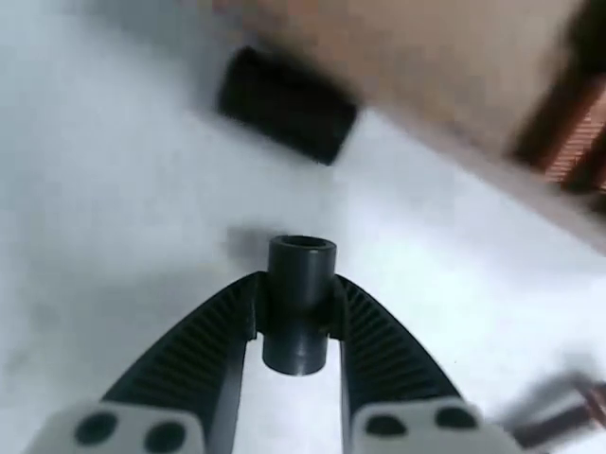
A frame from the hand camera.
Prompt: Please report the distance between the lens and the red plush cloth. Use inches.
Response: Not found.

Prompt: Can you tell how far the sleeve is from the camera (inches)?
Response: 4.6

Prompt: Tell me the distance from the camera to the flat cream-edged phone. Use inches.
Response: No flat cream-edged phone in view.

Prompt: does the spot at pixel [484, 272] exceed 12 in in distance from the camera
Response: Nope.

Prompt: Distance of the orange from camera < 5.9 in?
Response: Orange not found.

